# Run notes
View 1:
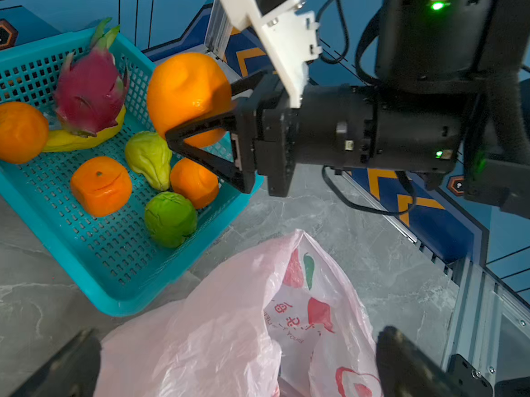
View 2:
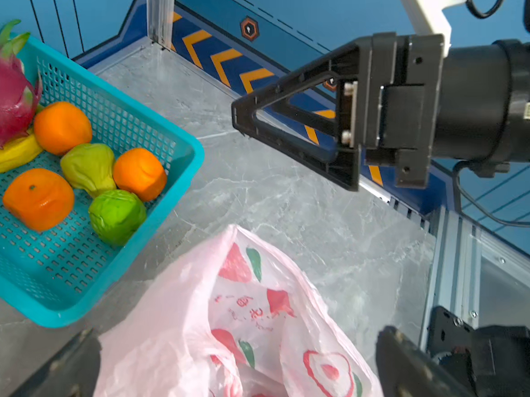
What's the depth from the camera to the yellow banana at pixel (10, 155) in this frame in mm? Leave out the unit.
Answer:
391
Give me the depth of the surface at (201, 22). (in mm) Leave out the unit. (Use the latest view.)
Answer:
639
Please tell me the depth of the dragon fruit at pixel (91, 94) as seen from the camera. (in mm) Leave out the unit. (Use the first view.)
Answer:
374
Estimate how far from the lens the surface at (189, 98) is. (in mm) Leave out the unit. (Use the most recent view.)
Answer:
596
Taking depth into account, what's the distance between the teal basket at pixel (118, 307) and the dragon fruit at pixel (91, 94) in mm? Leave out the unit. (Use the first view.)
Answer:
257
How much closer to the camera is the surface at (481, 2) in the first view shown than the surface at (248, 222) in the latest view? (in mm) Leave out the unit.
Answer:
355
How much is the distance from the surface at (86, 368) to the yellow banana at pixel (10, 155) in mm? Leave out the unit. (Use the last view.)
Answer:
445
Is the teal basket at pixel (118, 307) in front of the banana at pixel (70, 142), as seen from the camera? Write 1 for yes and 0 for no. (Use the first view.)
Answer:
1
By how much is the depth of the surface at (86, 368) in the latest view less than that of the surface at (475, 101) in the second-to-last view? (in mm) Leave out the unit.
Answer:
105
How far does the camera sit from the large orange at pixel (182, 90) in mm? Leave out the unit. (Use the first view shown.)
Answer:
223
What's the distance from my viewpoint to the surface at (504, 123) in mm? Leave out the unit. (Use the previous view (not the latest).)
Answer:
170
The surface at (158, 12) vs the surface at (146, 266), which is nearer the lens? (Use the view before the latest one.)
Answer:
surface at (146, 266)
